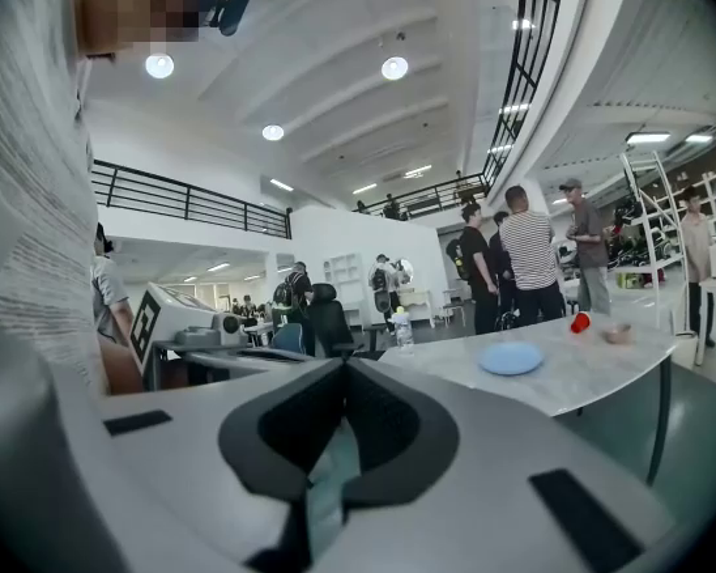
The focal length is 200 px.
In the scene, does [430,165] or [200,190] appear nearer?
[200,190]

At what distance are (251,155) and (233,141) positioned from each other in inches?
27.33

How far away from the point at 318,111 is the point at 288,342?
6129 millimetres

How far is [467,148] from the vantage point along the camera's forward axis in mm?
5194

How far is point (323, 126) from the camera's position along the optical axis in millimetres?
4980

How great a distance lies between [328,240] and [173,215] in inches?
144.48

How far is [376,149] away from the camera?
6.406m

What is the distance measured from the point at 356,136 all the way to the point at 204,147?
15.526 ft

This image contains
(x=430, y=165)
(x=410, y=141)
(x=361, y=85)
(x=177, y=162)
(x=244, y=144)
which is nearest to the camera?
(x=177, y=162)

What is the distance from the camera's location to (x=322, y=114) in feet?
14.777

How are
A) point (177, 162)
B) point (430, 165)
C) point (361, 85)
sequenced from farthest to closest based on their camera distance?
point (430, 165) → point (361, 85) → point (177, 162)

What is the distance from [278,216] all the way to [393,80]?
521.7cm

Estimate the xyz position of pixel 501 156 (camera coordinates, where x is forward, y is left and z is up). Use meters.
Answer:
(3.448, -3.424, 2.927)

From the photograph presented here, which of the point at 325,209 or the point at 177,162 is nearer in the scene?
the point at 177,162

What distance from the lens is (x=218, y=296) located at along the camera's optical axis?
278.71 inches

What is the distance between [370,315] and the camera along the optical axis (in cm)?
493.1

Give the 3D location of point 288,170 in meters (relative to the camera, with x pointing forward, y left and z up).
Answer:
(5.968, 2.472, 4.057)

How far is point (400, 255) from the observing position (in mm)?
4590

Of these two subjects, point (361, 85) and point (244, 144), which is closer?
point (361, 85)

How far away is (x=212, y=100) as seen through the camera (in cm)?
285.8

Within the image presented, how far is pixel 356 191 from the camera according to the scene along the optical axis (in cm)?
897.8

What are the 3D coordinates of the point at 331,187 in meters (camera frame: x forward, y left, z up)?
(8.160, 1.203, 4.465)

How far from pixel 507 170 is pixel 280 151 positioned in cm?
671.1
